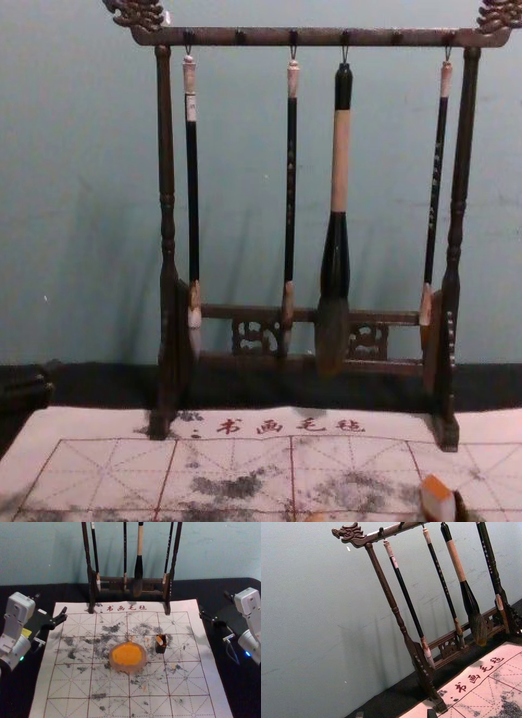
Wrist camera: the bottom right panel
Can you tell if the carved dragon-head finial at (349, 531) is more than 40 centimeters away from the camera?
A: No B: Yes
A
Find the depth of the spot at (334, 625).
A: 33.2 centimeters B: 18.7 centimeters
A
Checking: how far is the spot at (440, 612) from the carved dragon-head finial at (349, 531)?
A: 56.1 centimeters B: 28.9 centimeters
B
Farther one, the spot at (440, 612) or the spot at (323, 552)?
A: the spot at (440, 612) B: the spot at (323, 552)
A
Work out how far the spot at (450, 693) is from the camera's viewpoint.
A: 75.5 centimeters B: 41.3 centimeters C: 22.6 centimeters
C
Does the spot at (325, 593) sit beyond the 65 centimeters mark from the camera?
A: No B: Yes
A
